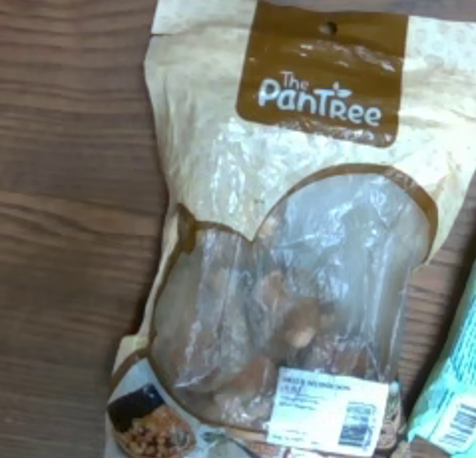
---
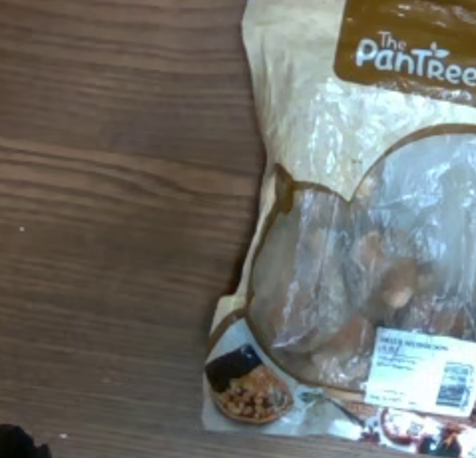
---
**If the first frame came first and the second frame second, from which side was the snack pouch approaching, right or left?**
left

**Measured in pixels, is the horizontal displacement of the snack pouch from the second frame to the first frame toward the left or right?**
left

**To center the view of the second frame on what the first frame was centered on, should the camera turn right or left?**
right

